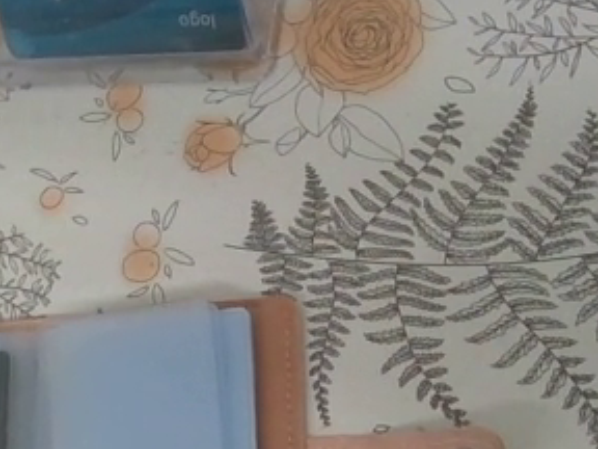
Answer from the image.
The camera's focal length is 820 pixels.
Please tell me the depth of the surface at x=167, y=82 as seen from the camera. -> The surface at x=167, y=82 sits about 10.9 in away.
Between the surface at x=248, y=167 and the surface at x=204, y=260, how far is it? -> ~1.3 in
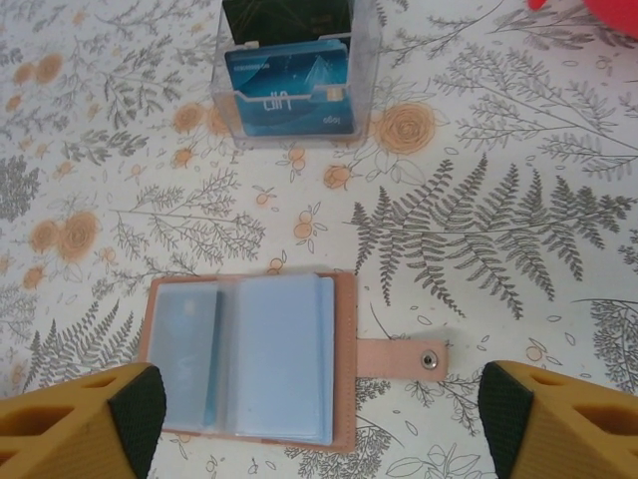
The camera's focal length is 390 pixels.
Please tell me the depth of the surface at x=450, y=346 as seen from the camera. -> The surface at x=450, y=346 sits about 8.7 in away.
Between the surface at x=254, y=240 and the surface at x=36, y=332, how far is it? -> ~8.4 in
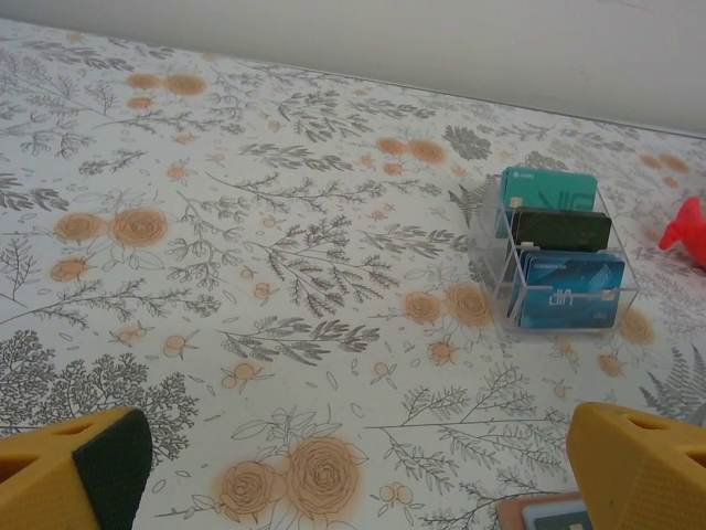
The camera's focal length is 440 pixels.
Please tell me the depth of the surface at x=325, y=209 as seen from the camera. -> The surface at x=325, y=209 sits about 14.9 in away.
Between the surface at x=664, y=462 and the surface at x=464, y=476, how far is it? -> ~8.6 in
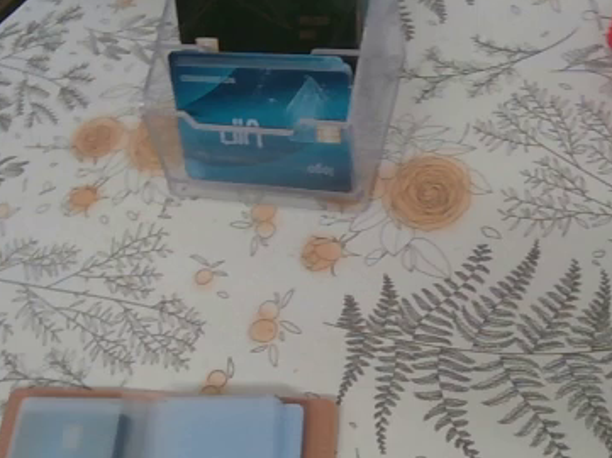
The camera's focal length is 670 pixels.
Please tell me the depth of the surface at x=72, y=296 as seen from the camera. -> The surface at x=72, y=296 sits about 13.4 in away.
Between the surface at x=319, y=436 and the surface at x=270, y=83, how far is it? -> ~6.1 in
